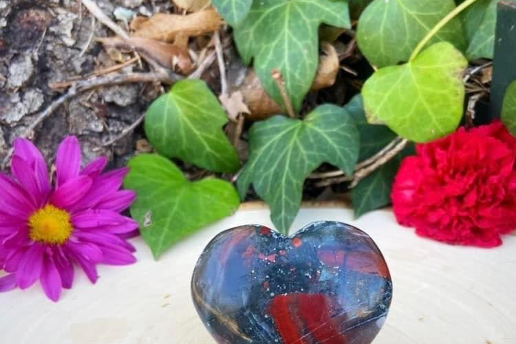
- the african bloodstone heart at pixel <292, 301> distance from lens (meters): 0.400
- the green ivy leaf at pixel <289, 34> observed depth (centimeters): 54.1
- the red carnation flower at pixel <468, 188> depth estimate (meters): 0.513
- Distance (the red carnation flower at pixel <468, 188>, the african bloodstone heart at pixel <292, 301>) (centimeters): 14.2
